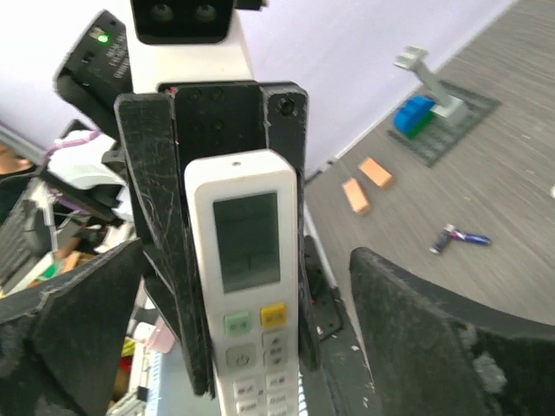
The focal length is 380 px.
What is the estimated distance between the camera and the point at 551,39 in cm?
54.3

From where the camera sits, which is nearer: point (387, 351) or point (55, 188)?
point (387, 351)

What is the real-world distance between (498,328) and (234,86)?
0.139m

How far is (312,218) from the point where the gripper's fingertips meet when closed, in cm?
56.4

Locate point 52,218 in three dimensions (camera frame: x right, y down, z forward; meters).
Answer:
(-0.428, 0.021, 0.681)

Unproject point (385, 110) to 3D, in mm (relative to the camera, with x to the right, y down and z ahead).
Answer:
(222, -202, 793)

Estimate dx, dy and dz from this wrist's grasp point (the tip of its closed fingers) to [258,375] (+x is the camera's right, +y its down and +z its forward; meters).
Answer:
(0.006, 0.053, 0.007)

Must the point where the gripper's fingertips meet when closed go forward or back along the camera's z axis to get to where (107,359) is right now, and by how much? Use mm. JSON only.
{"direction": "back", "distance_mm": 35}

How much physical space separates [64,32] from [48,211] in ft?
1.055

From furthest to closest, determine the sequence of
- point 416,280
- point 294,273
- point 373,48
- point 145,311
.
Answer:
point 145,311
point 373,48
point 294,273
point 416,280

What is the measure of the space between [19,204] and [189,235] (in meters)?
0.794

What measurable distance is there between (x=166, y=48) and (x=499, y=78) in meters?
0.559

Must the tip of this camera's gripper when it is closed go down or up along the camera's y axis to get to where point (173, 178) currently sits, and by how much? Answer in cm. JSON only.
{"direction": "up", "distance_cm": 3.0}

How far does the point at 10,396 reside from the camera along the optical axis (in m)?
0.067

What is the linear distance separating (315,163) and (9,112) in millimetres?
617

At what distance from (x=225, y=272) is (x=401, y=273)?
0.191 ft

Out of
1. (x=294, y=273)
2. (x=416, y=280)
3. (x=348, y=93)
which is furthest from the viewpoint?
(x=348, y=93)

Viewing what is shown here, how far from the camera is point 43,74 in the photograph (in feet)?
2.085

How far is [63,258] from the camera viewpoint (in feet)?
2.303

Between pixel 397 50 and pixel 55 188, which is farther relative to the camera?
pixel 397 50

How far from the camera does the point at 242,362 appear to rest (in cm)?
15.0

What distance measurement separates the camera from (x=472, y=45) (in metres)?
0.648

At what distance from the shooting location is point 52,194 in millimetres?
693

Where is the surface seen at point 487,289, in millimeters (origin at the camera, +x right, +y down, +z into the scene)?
(229, 90, 423)

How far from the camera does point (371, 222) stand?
60.0cm

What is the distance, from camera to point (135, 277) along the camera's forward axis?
0.141m

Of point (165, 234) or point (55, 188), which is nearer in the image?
point (165, 234)
